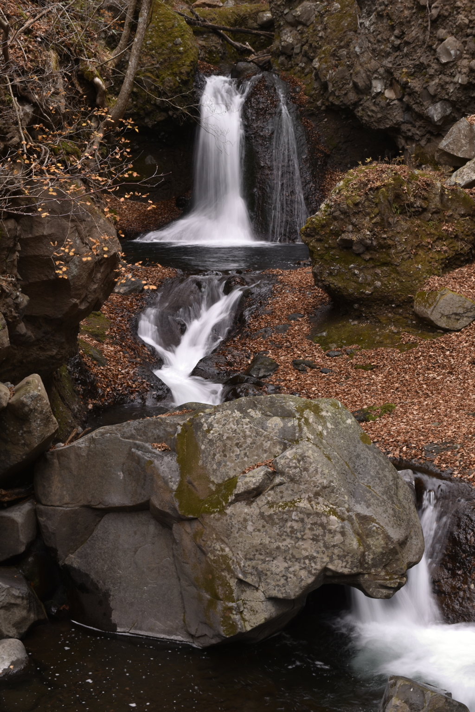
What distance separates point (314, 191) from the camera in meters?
21.2

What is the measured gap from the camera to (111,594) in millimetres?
6047

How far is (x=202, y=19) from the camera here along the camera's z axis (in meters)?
24.6

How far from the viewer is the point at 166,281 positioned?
14859mm

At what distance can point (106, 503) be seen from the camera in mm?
6148

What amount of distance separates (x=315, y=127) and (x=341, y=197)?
454 inches

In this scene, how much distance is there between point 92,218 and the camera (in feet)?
25.1

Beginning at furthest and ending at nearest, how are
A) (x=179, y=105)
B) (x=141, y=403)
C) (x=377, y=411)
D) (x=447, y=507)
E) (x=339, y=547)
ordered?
1. (x=179, y=105)
2. (x=141, y=403)
3. (x=377, y=411)
4. (x=447, y=507)
5. (x=339, y=547)

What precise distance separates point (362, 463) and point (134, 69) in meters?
10.0

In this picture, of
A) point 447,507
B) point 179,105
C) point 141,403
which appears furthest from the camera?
point 179,105

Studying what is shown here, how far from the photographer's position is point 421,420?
8.64 meters

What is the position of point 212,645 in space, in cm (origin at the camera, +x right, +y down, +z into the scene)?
(-26, 294, 564)

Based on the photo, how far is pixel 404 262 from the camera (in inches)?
467

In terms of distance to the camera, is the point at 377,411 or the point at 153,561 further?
the point at 377,411

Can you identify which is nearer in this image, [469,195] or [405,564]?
[405,564]

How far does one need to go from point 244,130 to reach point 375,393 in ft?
49.0

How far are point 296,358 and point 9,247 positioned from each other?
668 cm

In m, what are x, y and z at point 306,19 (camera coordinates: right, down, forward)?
(2.77, -13.45, 22.17)

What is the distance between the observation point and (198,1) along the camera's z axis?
2714cm

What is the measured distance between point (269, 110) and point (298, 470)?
1952cm

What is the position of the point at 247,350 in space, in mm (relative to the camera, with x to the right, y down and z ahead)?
(237, -132, 12617)

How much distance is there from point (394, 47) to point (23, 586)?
59.6 ft

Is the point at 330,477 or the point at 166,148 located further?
the point at 166,148
